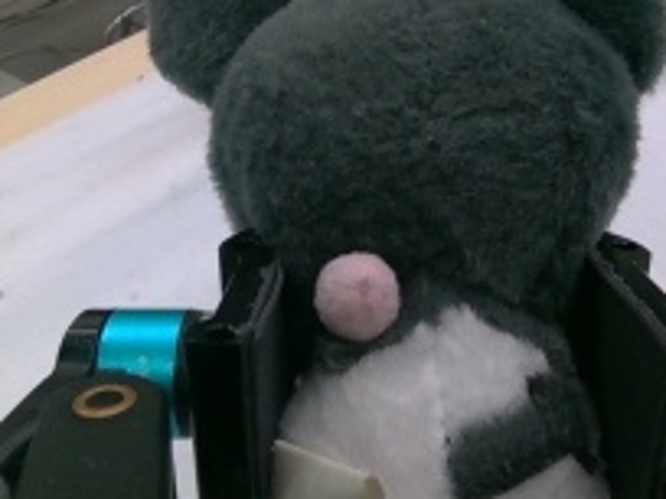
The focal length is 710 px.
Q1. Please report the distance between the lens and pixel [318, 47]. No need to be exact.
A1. About 9 cm

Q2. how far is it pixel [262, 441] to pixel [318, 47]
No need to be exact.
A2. About 5 cm

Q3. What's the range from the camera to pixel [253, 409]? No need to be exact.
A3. About 8 cm

